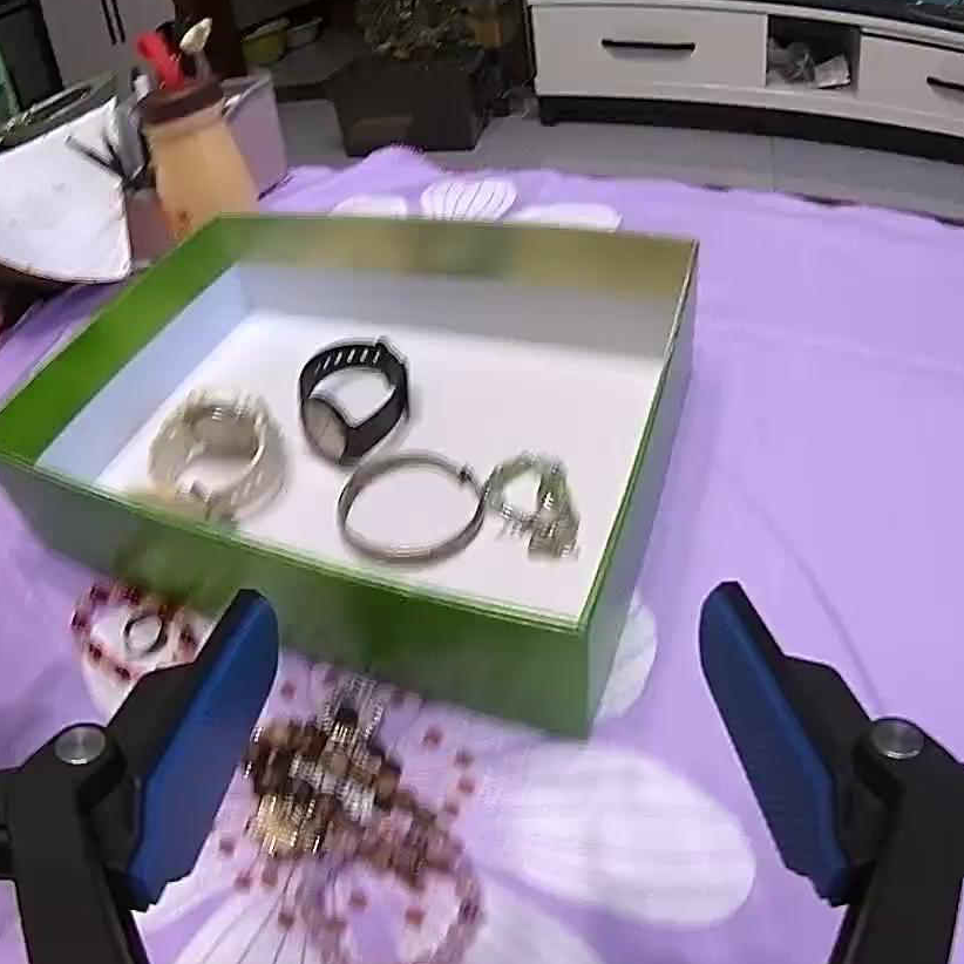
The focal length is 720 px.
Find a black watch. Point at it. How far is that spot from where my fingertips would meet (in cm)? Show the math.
Where the fingertips would meet: at (498, 610), depth ≈ 12.9 cm
Black watch: at (330, 434), depth ≈ 31.7 cm
Forward = object depth - fingertip depth = 31.7 - 12.9 = 18.8 cm
Right of the fingertips ≈ -7.3 cm
Down from the fingertips ≈ -2.6 cm
Total distance = sqrt(forward^2 + right^2 + down^2) = sqrt(18.8^2 + (-7.3)^2 + (-2.6)^2) = 20.3 cm
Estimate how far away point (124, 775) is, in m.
0.069
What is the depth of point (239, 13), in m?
2.702
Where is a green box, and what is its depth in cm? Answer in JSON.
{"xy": [513, 662], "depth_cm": 19.3}
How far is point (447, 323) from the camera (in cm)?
39.0
